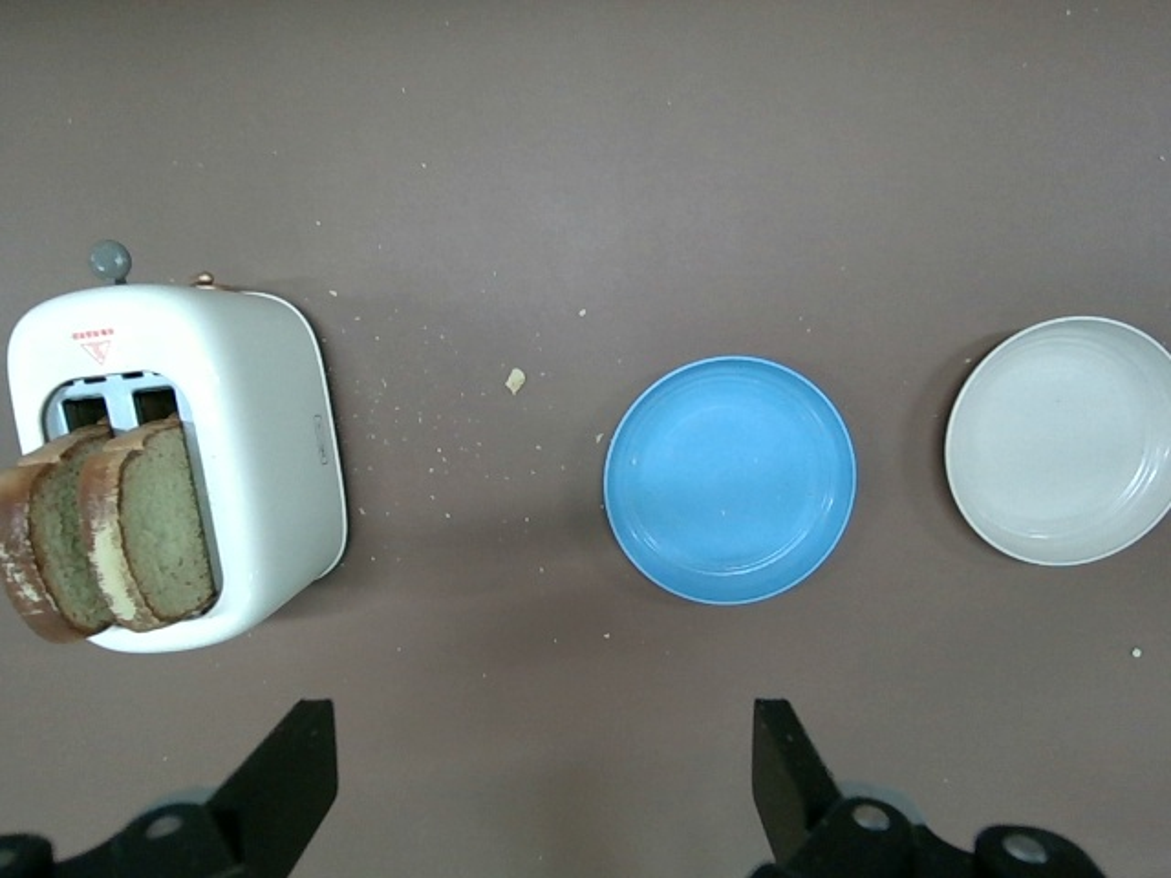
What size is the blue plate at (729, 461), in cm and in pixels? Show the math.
Physical size ≈ 19.7 cm
Edges: (604, 481), (855, 481)
Size in pixels = 855 − 604 = 251 px
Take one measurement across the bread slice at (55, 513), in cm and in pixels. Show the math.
Physical size ≈ 10.6 cm
Edges: (55, 440), (57, 641)
Size in pixels = √((57 − 55)² + (641 − 440)²) = 201 px
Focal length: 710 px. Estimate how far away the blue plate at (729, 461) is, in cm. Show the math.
Distance from the camera = focal length × physical size / size in pixels = 710 × 19.7 / 251 = 55.7 cm
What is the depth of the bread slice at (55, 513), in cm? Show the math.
Distance from the camera = focal length × physical size / size in pixels = 710 × 10.6 / 201 = 37.4 cm
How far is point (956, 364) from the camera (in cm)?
56.6
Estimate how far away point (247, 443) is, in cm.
42.5
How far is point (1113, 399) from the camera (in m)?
0.563
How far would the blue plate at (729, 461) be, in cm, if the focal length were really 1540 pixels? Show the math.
Distance from the camera = focal length × physical size / size in pixels = 1540 × 19.7 / 251 = 120.9 cm
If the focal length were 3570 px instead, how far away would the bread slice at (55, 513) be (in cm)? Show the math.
Distance from the camera = focal length × physical size / size in pixels = 3570 × 10.6 / 201 = 188.3 cm
